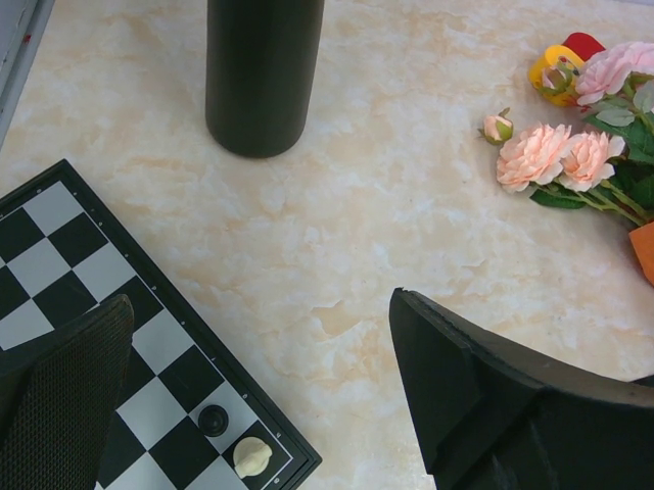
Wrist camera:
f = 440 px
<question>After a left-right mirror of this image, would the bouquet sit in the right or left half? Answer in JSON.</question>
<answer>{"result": "left"}</answer>
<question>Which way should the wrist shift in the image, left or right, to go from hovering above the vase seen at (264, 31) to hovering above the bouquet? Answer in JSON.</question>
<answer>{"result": "right"}</answer>
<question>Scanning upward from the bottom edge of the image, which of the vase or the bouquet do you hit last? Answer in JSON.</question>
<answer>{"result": "the vase"}</answer>
